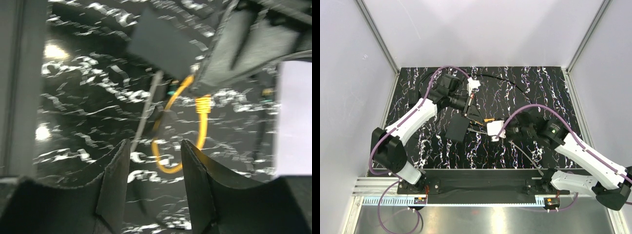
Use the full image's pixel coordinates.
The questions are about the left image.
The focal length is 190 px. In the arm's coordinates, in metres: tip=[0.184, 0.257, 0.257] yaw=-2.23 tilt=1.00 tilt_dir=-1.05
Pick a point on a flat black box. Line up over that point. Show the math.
Flat black box: at (166, 41)
Spot straight below the gripper: (92, 132)
Error right in the picture ≈ 0.149 m
Error up in the picture ≈ 0.193 m
Picture right, in the arm's axes = (cos(yaw), sin(yaw)) = (cos(-2.23), sin(-2.23)) = (-0.612, -0.790)
Picture up, in the arm's axes = (-sin(yaw), cos(yaw)) = (0.790, -0.612)
Move = error right × picture right + error up × picture up = 0.149 × (-0.612, -0.790) + 0.193 × (0.790, -0.612) = (0.061, -0.236) m
New position = tip + move = (0.184, 0.257) + (0.061, -0.236) = (0.245, 0.021) m
Length of the move = √(0.061² + (-0.236)²) = 0.244 m
Lined up before moving (within 0.02 m)? 0.244 ≥ 0.02, so no
